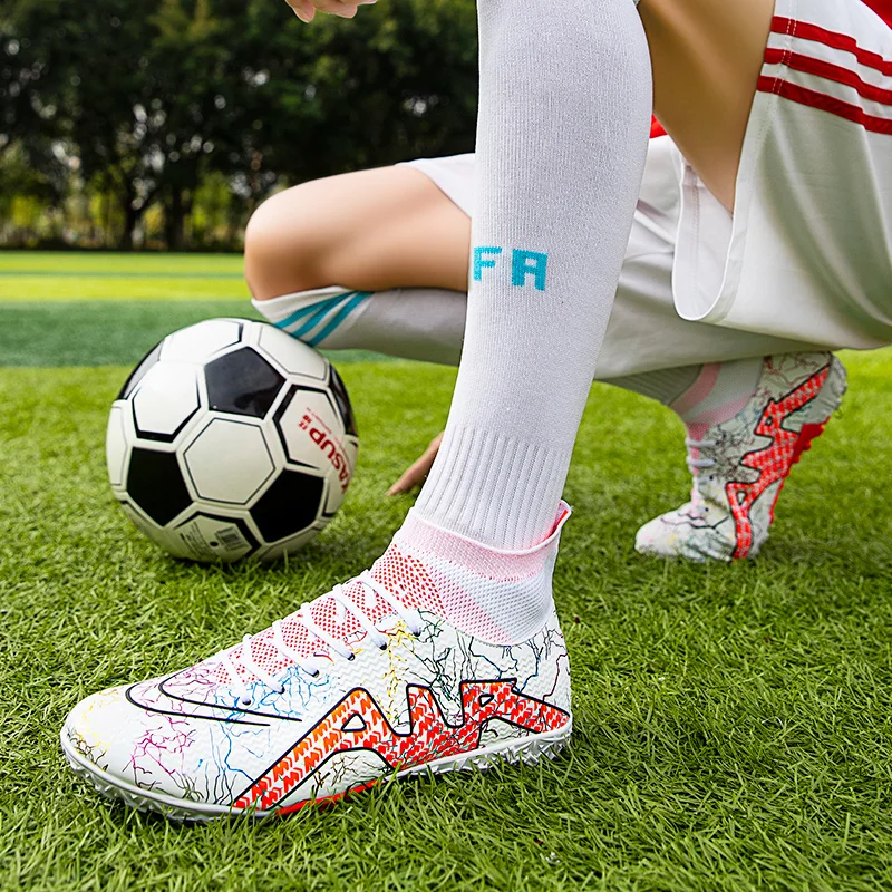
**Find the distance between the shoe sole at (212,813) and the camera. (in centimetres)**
80.9 centimetres

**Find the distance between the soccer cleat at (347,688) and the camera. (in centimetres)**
83.9 centimetres

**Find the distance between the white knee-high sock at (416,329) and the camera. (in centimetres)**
128.8 centimetres

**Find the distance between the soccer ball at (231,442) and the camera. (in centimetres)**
119.7 centimetres

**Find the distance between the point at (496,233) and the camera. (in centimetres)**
84.0 centimetres

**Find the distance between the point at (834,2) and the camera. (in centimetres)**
98.2 centimetres

